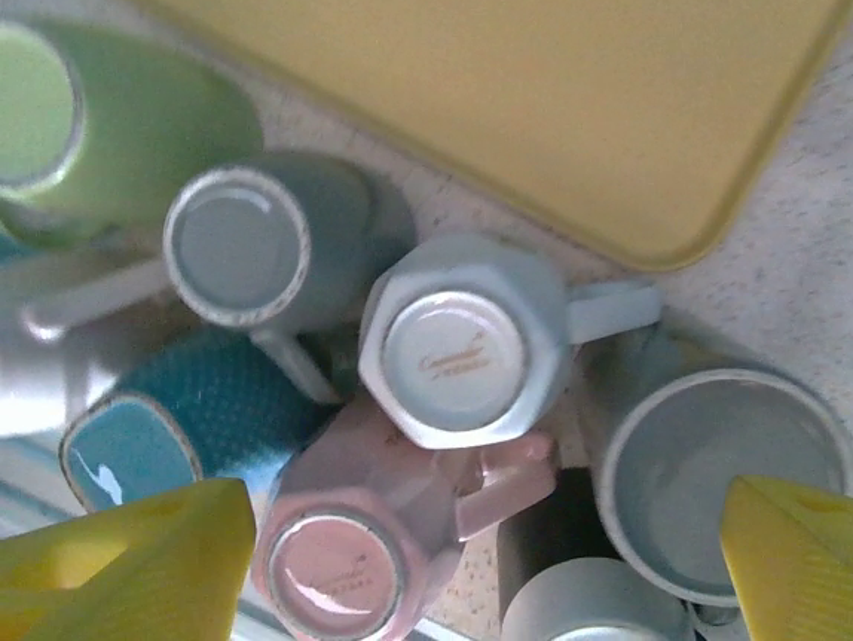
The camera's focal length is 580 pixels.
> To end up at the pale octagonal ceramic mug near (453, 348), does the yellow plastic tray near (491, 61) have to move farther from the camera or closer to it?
Closer.
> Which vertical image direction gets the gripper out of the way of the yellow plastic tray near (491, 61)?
Down.
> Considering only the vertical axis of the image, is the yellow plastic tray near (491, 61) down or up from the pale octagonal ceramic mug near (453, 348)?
Up.
